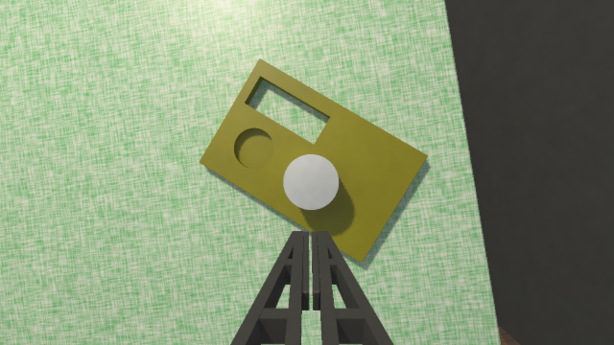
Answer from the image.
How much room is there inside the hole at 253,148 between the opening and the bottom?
8 millimetres

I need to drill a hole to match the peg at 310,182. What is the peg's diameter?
51 millimetres

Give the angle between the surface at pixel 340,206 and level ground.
0°

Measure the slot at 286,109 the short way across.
33 millimetres

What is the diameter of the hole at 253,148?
43 millimetres

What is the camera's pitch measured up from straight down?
5°

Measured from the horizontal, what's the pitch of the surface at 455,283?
0°

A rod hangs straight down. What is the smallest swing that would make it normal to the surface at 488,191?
90°

